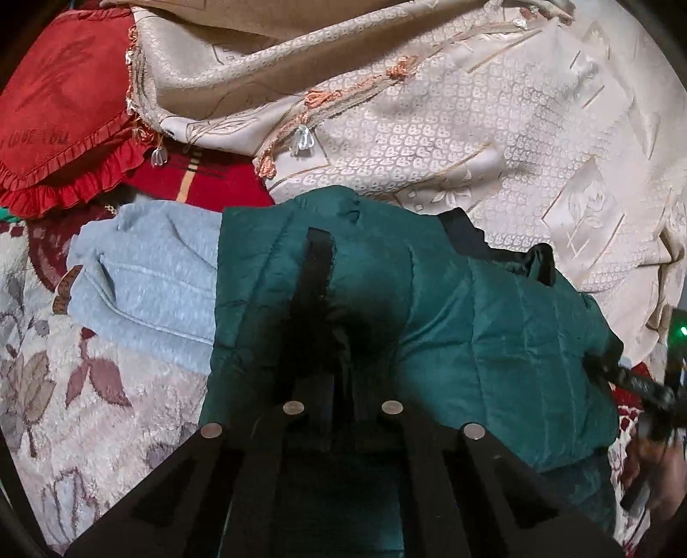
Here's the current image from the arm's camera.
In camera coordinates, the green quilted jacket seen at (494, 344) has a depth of 15.5 cm.
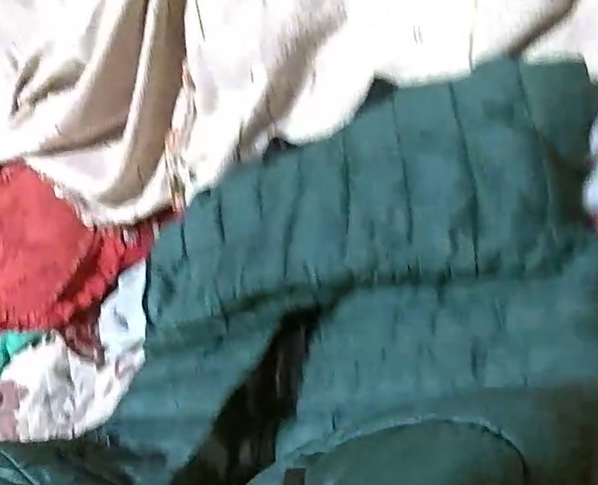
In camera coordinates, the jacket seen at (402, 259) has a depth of 31.6 cm.
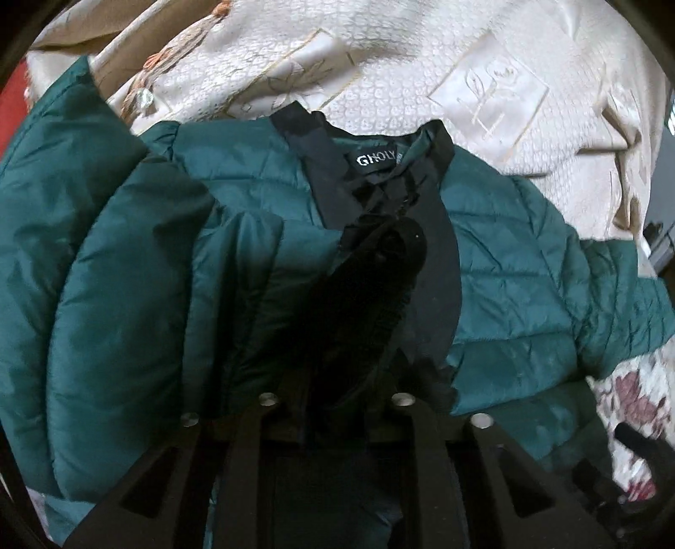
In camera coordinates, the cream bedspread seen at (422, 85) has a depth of 21.0 cm.
